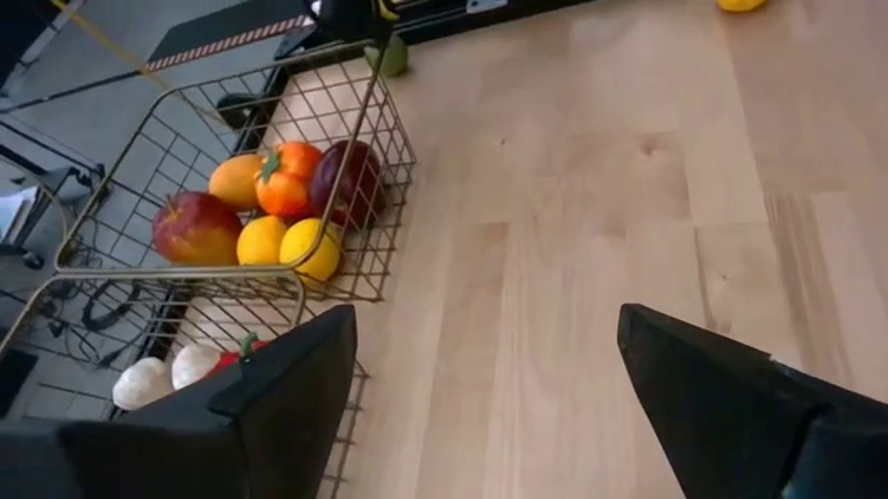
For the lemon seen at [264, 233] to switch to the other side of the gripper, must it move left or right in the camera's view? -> right
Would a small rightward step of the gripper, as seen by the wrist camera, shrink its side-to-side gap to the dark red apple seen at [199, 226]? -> no
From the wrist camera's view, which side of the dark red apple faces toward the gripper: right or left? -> right
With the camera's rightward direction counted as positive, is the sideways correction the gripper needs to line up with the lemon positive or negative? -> negative
